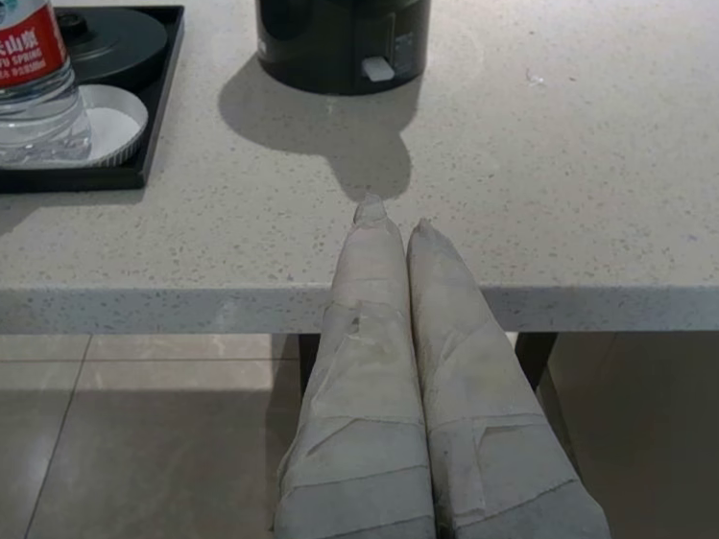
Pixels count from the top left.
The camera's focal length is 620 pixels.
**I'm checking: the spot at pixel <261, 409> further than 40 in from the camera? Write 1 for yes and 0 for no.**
1

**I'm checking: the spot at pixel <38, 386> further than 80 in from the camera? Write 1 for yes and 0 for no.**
0

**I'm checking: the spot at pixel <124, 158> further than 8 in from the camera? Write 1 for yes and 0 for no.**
1

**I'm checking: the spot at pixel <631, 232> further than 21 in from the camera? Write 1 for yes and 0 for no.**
0

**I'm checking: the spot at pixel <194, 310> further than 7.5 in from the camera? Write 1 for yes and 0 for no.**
1

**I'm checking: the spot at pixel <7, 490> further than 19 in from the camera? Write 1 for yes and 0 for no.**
1

